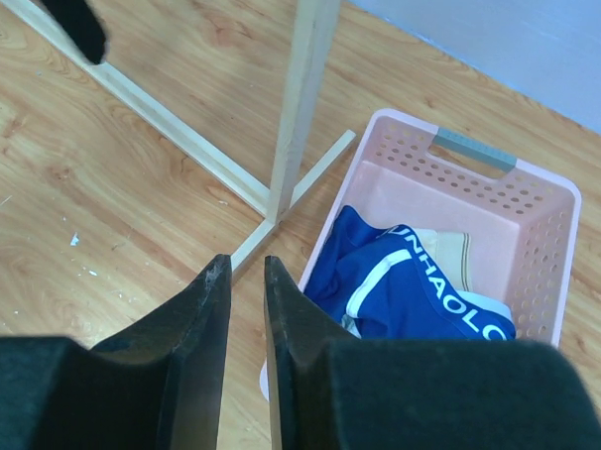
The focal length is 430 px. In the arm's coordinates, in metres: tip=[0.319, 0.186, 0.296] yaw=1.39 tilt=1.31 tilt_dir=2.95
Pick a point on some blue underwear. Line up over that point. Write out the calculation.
Blue underwear: at (404, 291)
Going straight down, the gripper lands at: (243, 356)
Offset right in the picture: about 0.130 m
Offset up in the picture: about 0.043 m
Picture right, in the arm's axes = (cos(yaw), sin(yaw)) = (cos(1.39), sin(1.39)) = (0.180, 0.984)
Picture up, in the arm's axes = (-sin(yaw), cos(yaw)) = (-0.984, 0.180)
Move = offset right * picture right + offset up * picture up = 0.130 * (0.180, 0.984) + 0.043 * (-0.984, 0.180) = (-0.019, 0.136) m
Goal = tip + move = (0.319, 0.186) + (-0.019, 0.136) = (0.300, 0.322) m
Distance to move = sqrt((-0.019)^2 + 0.136^2) = 0.137 m
Already lined up (within 0.02 m)? 0.137 >= 0.02, so no
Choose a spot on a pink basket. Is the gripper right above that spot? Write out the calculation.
Pink basket: at (564, 232)
Going straight down, the gripper lands at: (243, 356)
Offset right in the picture: about 0.291 m
Offset up in the picture: about 0.101 m
Picture right, in the arm's axes = (cos(yaw), sin(yaw)) = (cos(1.39), sin(1.39)) = (0.180, 0.984)
Picture up, in the arm's axes = (-sin(yaw), cos(yaw)) = (-0.984, 0.180)
Move = offset right * picture right + offset up * picture up = 0.291 * (0.180, 0.984) + 0.101 * (-0.984, 0.180) = (-0.047, 0.305) m
Goal = tip + move = (0.319, 0.186) + (-0.047, 0.305) = (0.272, 0.491) m
Distance to move = sqrt((-0.047)^2 + 0.305^2) = 0.309 m
Lined up (within 0.02 m)? 0.309 >= 0.02, so no
